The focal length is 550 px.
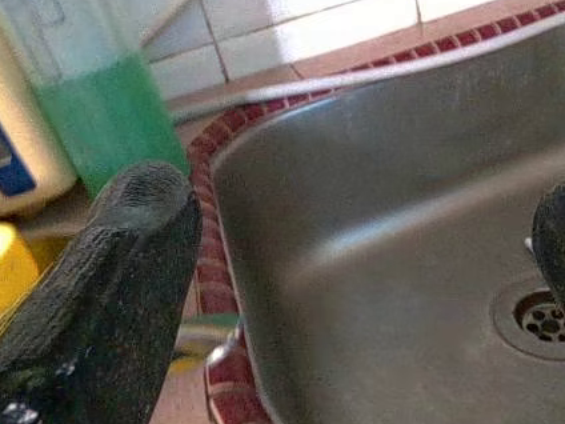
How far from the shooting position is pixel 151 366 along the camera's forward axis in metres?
0.08

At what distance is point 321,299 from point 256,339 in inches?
7.31

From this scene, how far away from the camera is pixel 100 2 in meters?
0.28

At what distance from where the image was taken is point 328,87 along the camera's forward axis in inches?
16.44

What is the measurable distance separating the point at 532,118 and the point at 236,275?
1.074 feet

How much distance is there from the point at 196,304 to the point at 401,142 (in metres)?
0.27

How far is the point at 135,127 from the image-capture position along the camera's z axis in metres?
0.31

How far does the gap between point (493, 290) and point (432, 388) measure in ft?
0.32

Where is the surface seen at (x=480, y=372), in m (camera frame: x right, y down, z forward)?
(0.131, 0.106, 0.352)

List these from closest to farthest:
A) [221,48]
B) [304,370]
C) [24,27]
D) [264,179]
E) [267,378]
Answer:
1. [267,378]
2. [24,27]
3. [304,370]
4. [264,179]
5. [221,48]

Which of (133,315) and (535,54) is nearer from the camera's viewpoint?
(133,315)

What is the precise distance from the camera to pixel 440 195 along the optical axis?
471 mm

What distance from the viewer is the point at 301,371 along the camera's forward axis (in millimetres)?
364

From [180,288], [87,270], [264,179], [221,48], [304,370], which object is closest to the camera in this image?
[87,270]

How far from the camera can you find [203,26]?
1.505ft

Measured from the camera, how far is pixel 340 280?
447 millimetres

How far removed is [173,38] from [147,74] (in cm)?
16.4

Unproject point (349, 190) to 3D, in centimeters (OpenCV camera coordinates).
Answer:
(5.7, -1.9, 45.1)

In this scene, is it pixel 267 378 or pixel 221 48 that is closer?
pixel 267 378

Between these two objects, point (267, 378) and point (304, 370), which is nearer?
point (267, 378)

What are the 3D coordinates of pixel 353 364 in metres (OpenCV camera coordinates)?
(0.051, 0.107, 0.383)

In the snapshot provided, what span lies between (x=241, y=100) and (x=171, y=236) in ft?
1.12

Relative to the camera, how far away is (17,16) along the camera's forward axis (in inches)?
10.49
